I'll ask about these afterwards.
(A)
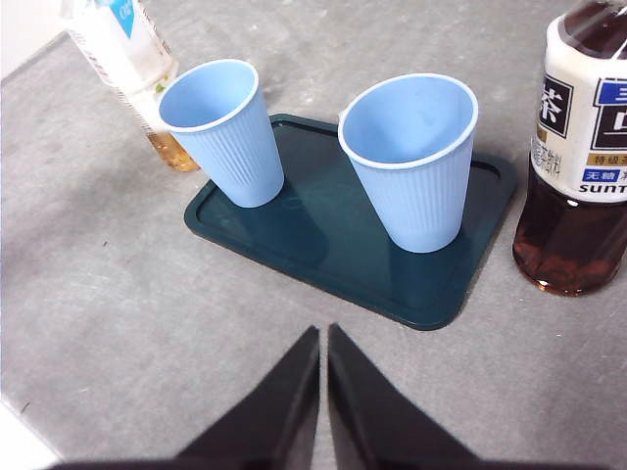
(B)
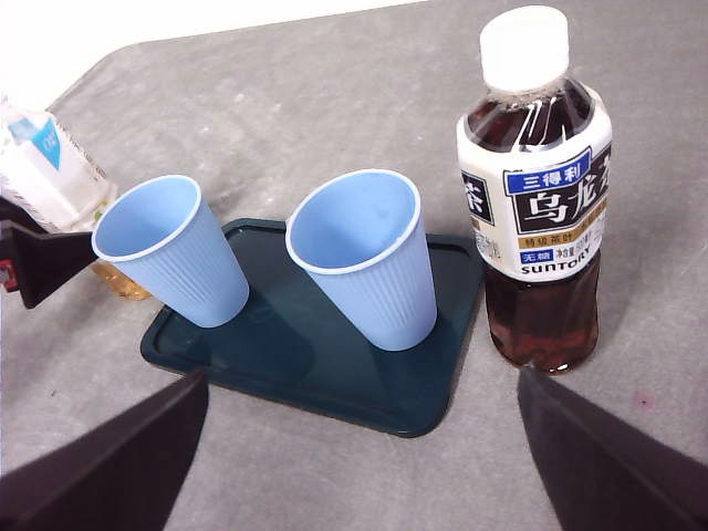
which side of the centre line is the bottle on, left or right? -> Right
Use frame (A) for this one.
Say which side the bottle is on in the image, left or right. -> Left
